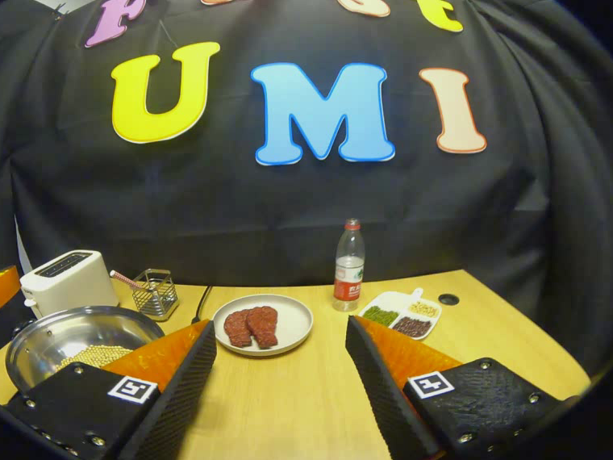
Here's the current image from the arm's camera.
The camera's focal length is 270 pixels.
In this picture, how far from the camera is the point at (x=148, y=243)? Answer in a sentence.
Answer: The point at (x=148, y=243) has a depth from the camera of 0.641 m.
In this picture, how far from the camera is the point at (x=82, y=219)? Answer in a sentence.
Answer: The point at (x=82, y=219) has a depth from the camera of 0.567 m.
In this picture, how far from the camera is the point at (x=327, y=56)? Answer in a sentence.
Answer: The point at (x=327, y=56) has a depth from the camera of 0.535 m.
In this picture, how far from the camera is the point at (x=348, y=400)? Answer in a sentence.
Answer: The point at (x=348, y=400) has a depth from the camera of 0.309 m.
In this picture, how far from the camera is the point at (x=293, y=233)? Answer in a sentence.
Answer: The point at (x=293, y=233) has a depth from the camera of 0.663 m.
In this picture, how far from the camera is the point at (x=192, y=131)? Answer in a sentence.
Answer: The point at (x=192, y=131) has a depth from the camera of 0.568 m.
